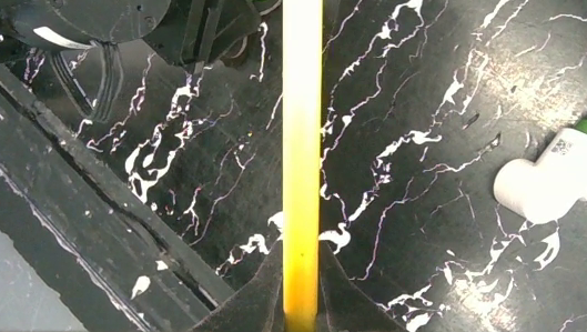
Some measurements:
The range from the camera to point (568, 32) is 30.9 centimeters.
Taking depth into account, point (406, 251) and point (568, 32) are 18.4 centimeters apart.
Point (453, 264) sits 34.4 centimeters from the camera.
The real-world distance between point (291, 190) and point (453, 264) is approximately 29.3 centimeters.
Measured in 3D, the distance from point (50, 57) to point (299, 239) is 42.5 centimeters.
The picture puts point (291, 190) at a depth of 8.4 centimeters.
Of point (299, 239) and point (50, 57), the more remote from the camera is point (50, 57).
